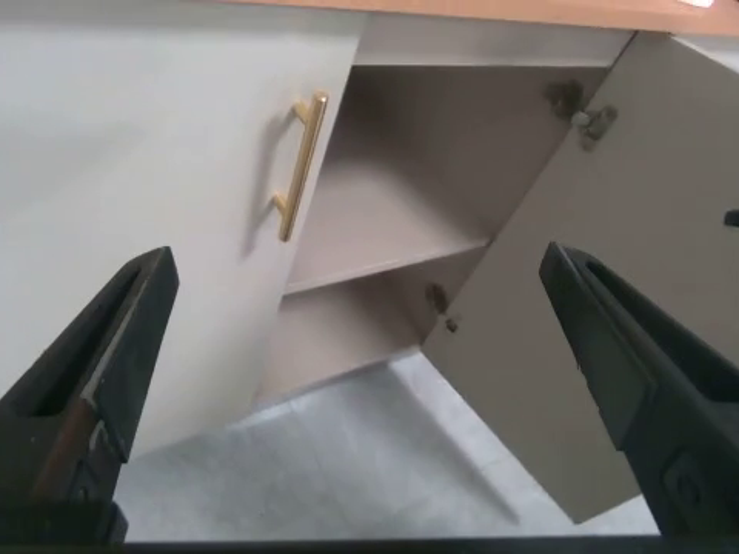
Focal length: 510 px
1. Please tell me the depth of the spot at pixel x=514, y=430 as seen from the camera.
85 cm
2. Let me know the depth of the spot at pixel x=237, y=397.
70 cm
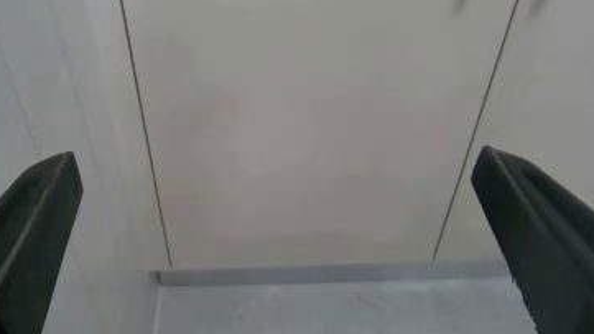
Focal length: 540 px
3. Please tell me the depth of the spot at pixel x=46, y=23 as seen from the camera.
38 cm
4. Let me know the depth of the spot at pixel x=130, y=254.
64 cm
